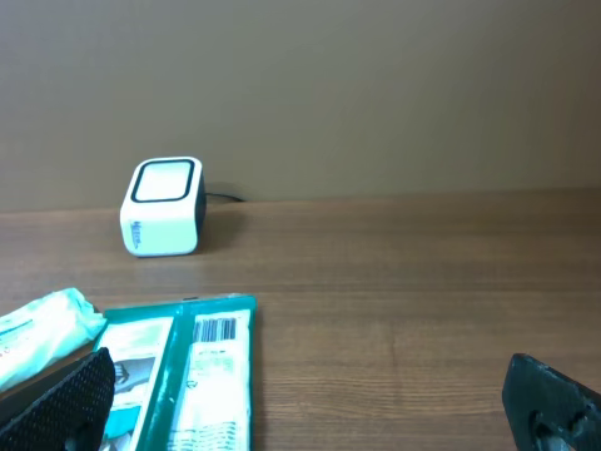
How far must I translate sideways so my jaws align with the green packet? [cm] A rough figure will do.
left: 11
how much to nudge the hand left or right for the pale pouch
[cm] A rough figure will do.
left: 24
